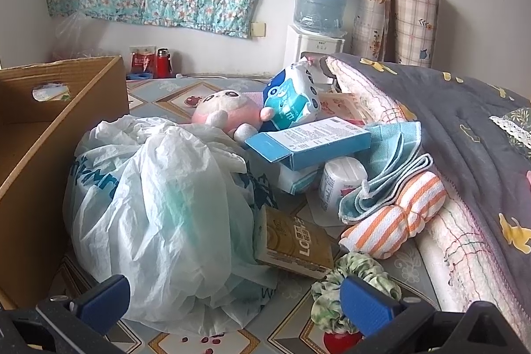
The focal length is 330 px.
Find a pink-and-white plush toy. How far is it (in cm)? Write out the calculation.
Pixel: (228, 110)
Edge pixels: (201, 101), (260, 127)
Apparent size = √((260 − 201)² + (127 − 101)²) = 64 px
Physical size ≈ 8.6 cm
Depth = focal length × physical size ÷ apparent size = 330 × 8.6 ÷ 64 = 44.3 cm
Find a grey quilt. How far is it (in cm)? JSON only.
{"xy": [488, 172], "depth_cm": 38.5}
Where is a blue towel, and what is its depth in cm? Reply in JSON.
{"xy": [392, 160], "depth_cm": 33.4}
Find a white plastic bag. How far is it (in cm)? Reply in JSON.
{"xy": [157, 210], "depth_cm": 24.2}
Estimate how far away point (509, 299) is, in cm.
21.7
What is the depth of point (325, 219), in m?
0.351
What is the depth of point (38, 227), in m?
0.262
